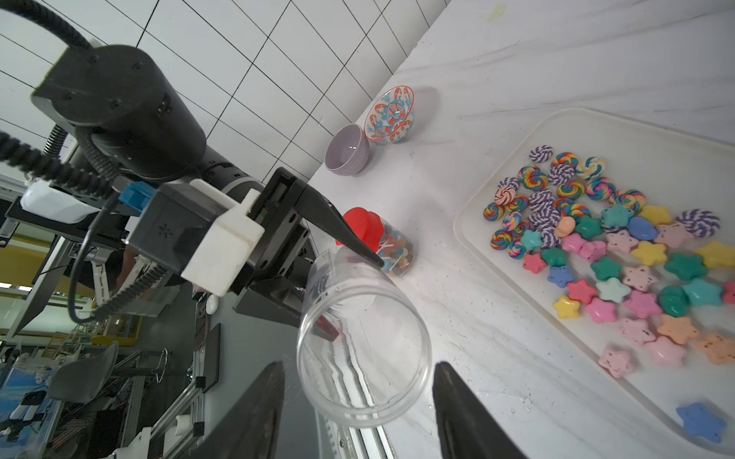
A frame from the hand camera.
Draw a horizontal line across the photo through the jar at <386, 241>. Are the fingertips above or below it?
The fingertips appear below the jar at <386, 241> in the photo.

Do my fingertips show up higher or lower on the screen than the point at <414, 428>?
In the shot, the fingertips appear higher than the point at <414, 428>.

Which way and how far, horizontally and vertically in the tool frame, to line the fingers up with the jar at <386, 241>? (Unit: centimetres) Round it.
Go 4 centimetres to the right and 10 centimetres down.

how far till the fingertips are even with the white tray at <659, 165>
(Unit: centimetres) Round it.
About 21 centimetres along the axis.

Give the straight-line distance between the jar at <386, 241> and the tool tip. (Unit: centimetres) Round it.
Approximately 29 centimetres.

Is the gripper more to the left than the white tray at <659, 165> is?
Yes

